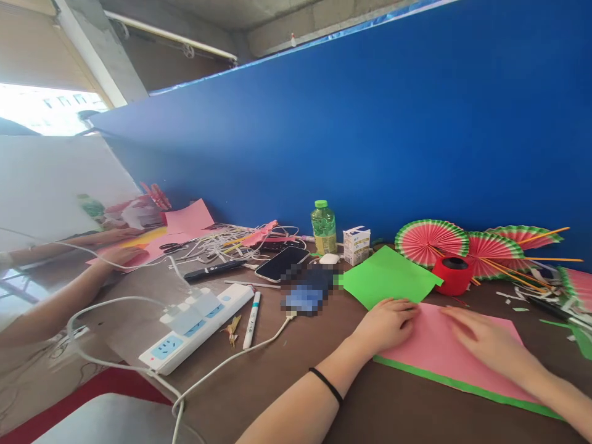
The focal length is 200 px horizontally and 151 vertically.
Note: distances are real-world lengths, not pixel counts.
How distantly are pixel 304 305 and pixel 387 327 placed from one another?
16.2 cm

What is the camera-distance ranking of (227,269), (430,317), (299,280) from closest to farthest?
(430,317) < (299,280) < (227,269)

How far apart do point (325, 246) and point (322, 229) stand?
0.075 m

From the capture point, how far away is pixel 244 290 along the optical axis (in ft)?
1.454

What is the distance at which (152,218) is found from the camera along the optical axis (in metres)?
1.001

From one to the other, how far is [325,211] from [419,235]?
0.233 metres

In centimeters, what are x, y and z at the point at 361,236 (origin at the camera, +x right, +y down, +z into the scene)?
(15.3, 4.5, 43.8)

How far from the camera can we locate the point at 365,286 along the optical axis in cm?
39.7

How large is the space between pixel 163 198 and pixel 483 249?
1.052 meters

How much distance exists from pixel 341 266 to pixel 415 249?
7.76 inches

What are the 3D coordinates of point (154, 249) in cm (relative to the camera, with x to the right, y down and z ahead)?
(-47.4, 12.6, 76.1)

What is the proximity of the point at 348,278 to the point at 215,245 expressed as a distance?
478 millimetres

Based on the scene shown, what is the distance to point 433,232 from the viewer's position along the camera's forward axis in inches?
15.27

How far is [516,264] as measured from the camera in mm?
341

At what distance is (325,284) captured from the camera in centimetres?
46.2

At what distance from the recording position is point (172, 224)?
0.898m

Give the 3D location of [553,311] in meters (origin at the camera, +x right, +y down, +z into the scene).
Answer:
(0.448, 0.208, 0.273)

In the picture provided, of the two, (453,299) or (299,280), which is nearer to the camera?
(453,299)

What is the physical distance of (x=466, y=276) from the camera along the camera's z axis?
1.070 feet

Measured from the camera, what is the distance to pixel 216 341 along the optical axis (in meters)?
0.370

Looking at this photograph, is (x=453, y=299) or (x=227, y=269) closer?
(x=453, y=299)

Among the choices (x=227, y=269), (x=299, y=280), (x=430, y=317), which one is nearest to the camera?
(x=430, y=317)
